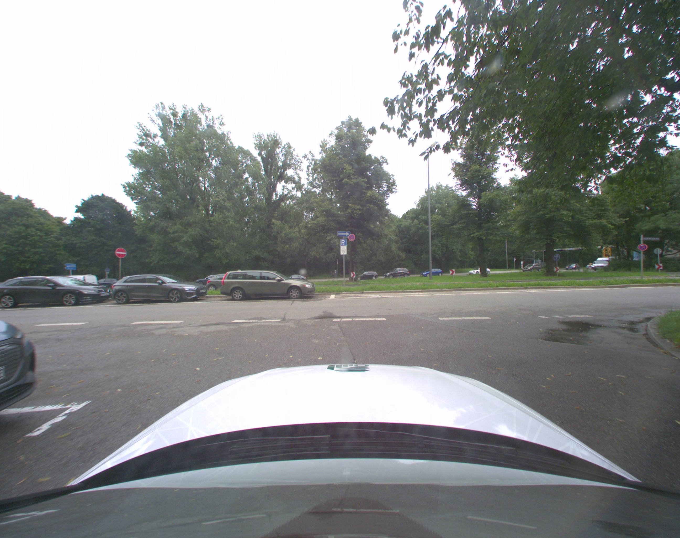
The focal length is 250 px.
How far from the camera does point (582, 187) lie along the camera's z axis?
14.9ft

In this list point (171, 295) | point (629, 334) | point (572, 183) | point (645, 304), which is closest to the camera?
point (572, 183)

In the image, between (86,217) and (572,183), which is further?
(86,217)

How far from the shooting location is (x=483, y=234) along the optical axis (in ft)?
89.5

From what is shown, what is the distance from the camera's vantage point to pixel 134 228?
41.2m

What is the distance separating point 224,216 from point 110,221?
67.0ft

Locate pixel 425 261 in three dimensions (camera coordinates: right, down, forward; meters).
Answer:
(18.34, -1.25, 57.70)

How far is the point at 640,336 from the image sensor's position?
5.39 m

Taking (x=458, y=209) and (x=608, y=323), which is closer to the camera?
(x=608, y=323)

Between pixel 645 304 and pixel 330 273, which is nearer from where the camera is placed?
pixel 645 304

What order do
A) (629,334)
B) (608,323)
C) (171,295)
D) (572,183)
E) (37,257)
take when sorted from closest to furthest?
(572,183) < (629,334) < (608,323) < (171,295) < (37,257)

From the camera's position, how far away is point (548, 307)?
30.2 ft

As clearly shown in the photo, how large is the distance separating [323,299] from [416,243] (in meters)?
53.5

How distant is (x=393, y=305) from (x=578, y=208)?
84.1 feet

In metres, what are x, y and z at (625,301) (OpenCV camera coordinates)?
(11.23, 1.35, 10.19)

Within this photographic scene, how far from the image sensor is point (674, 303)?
9592 millimetres

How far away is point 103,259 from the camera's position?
40.8 meters

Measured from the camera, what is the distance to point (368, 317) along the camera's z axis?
315 inches

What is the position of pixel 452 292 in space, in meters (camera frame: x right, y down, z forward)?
(6.28, 1.42, 14.85)

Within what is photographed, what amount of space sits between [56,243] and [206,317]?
180 ft

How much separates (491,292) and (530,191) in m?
9.98

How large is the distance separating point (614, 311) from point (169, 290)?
705 inches

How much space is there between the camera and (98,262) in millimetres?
40475
